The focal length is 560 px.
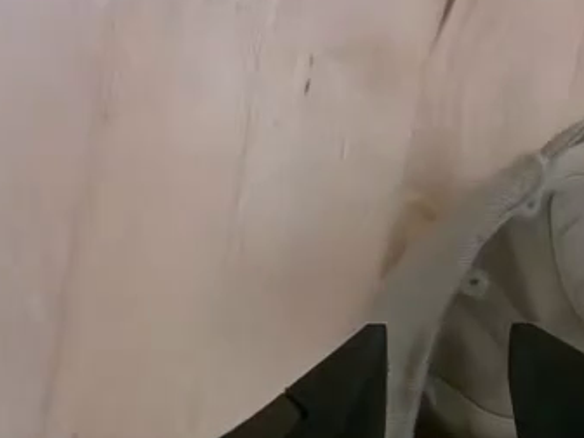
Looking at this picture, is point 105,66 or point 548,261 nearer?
point 548,261

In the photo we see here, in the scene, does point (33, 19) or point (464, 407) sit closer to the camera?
point (464, 407)

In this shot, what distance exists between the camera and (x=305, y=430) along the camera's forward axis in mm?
66

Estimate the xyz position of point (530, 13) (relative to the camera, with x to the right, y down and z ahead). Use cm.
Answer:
(7.6, -6.6, 17.3)

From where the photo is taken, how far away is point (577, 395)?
6.9 cm

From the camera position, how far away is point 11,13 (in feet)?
0.612

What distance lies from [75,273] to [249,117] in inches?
2.88

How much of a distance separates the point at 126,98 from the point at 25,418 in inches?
4.18

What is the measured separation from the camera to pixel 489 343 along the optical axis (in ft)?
0.532

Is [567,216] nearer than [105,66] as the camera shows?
Yes

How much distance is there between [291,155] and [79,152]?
0.213 feet

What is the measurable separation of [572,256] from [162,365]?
0.437 feet

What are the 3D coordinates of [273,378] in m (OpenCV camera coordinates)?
(-0.005, 0.051, 0.183)

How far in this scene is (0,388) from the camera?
0.190m

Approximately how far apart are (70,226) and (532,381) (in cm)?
15.0

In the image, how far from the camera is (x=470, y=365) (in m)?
0.163

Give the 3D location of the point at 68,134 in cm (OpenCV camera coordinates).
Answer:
(-6.7, -2.5, 18.6)

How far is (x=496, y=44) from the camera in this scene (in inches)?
6.87

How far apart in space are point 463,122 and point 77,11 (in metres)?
0.123

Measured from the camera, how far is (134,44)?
18.4 centimetres

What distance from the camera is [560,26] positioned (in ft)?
0.566
